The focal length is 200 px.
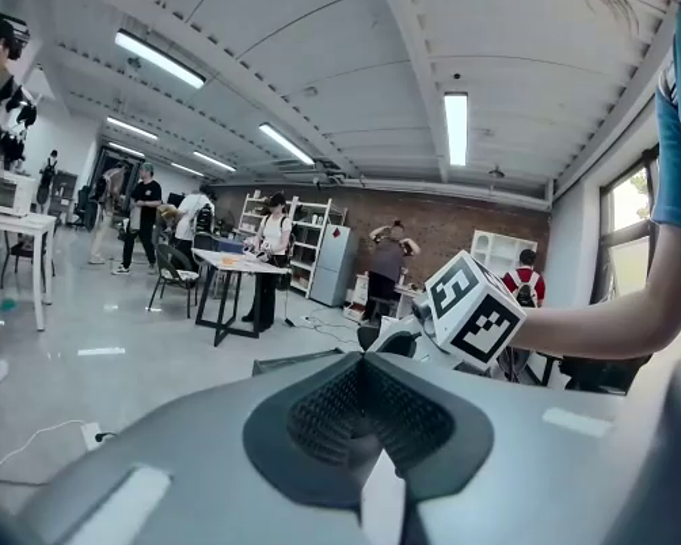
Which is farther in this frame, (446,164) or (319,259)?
(319,259)

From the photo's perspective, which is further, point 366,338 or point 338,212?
point 338,212

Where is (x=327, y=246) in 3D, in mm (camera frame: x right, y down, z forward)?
(-240, -485, 3750)

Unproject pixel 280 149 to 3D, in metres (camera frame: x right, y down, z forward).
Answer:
(-1.286, -2.501, 3.760)

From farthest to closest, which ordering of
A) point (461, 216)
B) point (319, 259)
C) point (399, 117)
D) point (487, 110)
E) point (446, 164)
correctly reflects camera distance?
1. point (319, 259)
2. point (461, 216)
3. point (446, 164)
4. point (399, 117)
5. point (487, 110)

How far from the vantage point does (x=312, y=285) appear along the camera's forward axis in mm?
3865

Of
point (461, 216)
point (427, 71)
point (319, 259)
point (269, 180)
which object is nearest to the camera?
point (427, 71)

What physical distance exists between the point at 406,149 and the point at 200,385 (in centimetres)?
369.7

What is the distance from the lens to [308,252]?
174.94 inches

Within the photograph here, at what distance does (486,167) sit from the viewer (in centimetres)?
244.7

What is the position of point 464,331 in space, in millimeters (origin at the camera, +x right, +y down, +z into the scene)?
(98, 49, 145)

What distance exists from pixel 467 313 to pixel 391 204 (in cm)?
391.5

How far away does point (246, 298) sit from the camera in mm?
2957

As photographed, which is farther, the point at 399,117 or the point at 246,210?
the point at 246,210

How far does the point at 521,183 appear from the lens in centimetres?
242.8

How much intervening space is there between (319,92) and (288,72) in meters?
0.45

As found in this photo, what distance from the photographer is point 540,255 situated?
7.811 feet

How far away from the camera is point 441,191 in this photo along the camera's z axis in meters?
3.02

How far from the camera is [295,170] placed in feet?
14.20

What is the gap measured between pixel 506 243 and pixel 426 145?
1970 millimetres

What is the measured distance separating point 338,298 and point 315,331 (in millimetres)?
1331

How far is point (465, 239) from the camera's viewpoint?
3.02m

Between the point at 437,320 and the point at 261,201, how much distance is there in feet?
17.39
